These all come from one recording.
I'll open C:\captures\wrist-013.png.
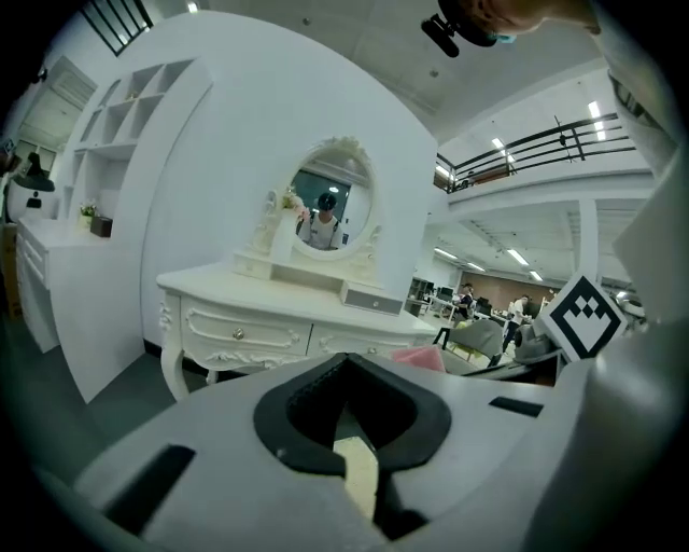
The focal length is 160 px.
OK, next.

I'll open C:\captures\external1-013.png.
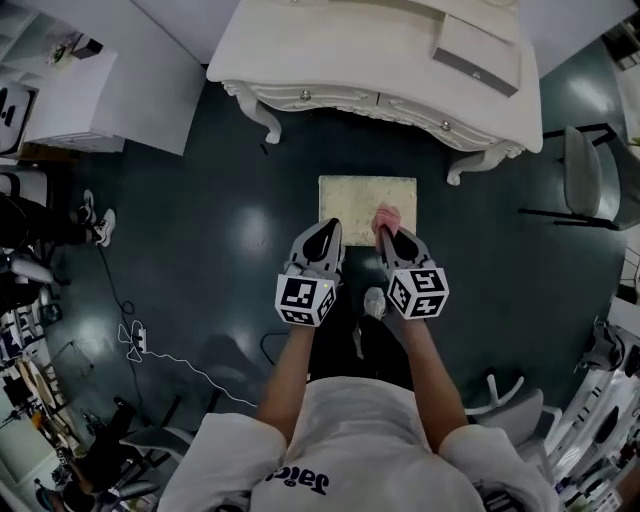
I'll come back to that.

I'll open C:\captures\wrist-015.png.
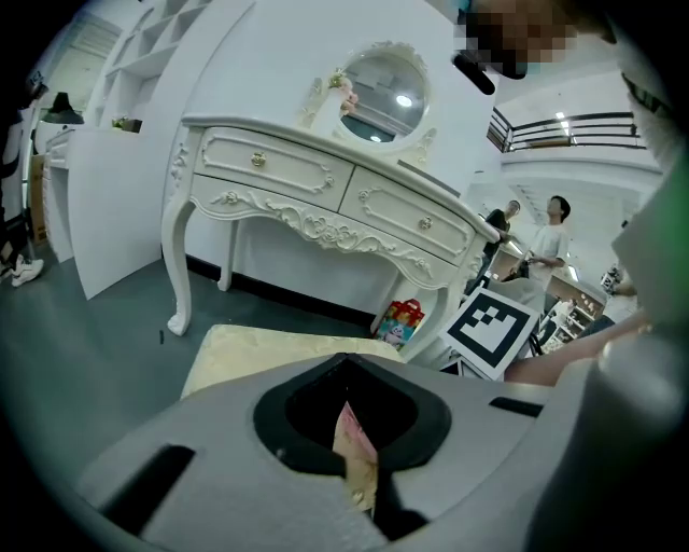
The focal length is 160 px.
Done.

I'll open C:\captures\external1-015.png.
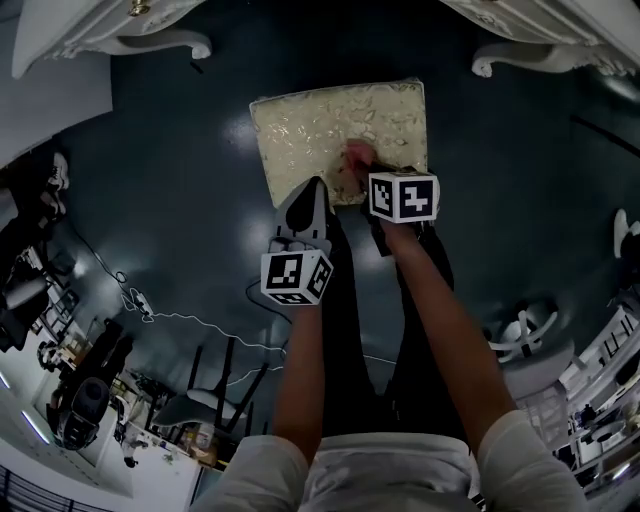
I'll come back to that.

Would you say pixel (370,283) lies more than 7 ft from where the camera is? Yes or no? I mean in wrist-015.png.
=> no
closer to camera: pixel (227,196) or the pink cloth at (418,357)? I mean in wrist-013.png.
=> the pink cloth at (418,357)
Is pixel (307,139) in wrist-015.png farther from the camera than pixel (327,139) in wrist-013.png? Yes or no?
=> no
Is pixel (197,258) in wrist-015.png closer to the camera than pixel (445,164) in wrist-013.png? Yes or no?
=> yes
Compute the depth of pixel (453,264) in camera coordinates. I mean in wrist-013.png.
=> 17.2 ft
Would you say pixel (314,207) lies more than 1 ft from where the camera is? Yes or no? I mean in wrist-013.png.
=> yes
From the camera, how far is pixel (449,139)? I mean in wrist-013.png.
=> 9.5 ft
